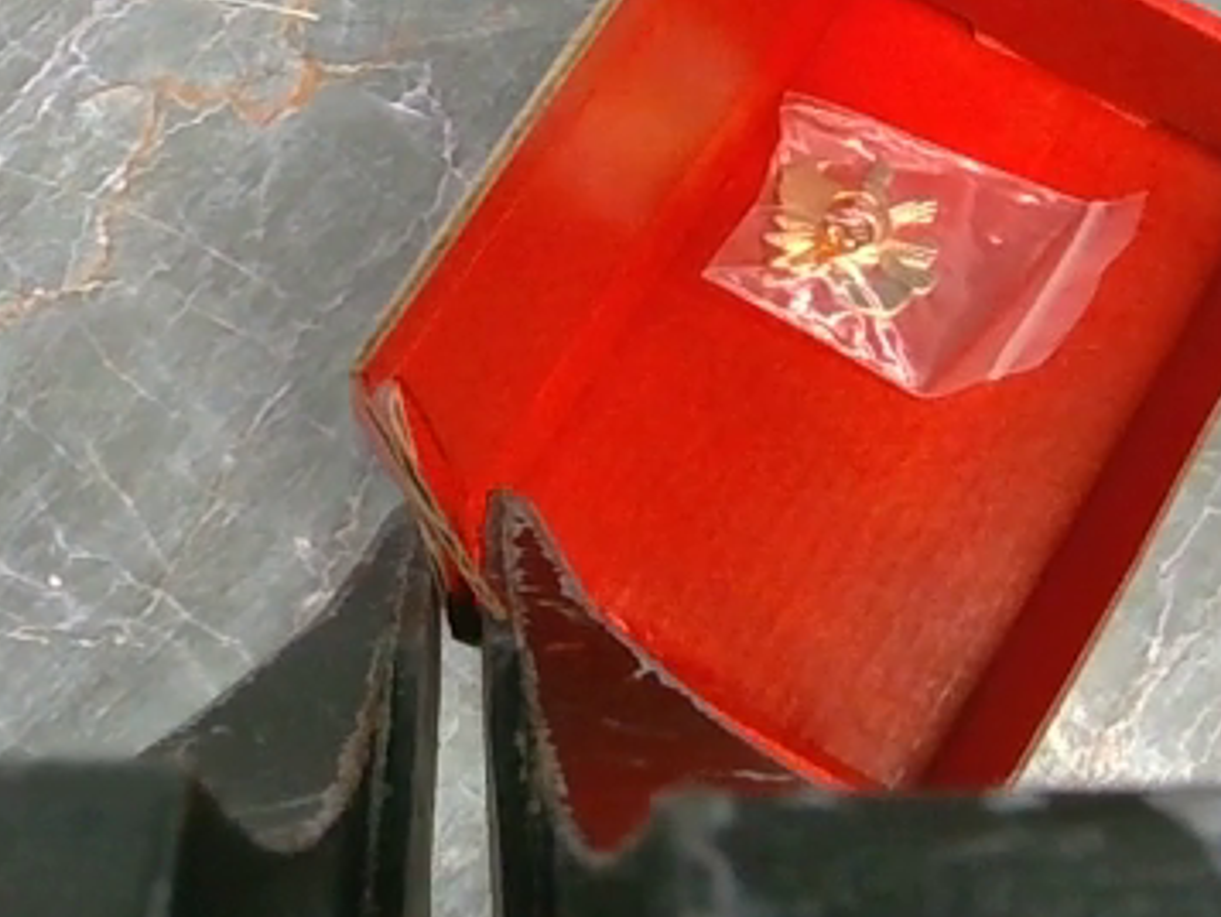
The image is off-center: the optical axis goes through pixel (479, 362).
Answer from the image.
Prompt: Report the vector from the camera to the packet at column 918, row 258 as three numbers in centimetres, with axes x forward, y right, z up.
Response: (21.4, 7.0, 1.7)

